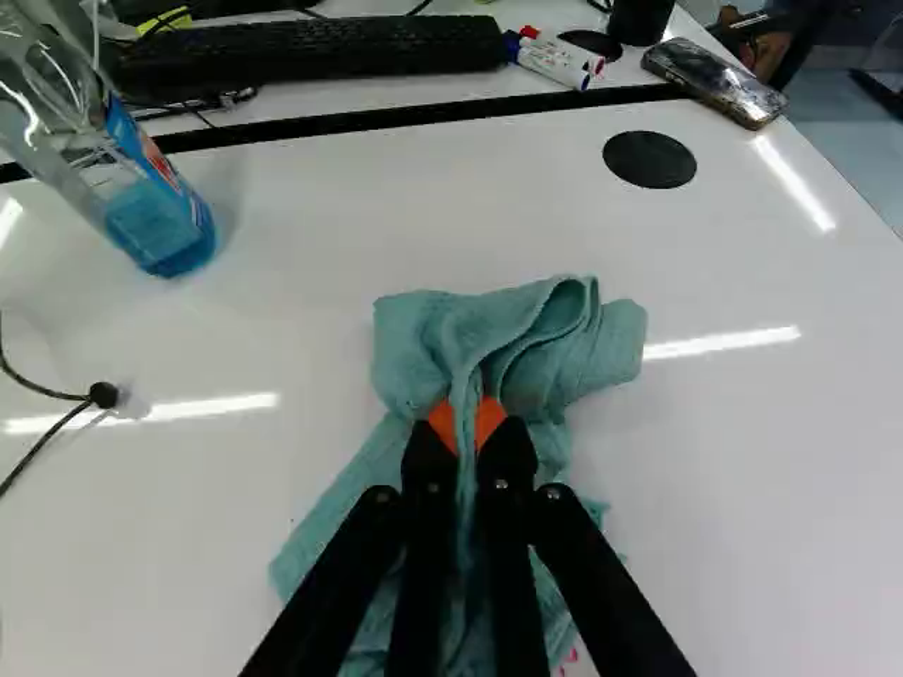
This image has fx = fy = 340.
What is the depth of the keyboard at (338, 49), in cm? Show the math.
Physical span ≈ 45.6 cm
Endpoints: (109, 72), (505, 34)
Span in pixels = sqrt((505 - 109)^2 + (72 - 34)^2) = 398 px
Depth = focal length * physical span / span in pixels = 340 * 45.6 / 398 = 39.0 cm
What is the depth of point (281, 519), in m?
0.191
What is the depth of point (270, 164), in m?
0.334
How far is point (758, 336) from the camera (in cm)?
24.4
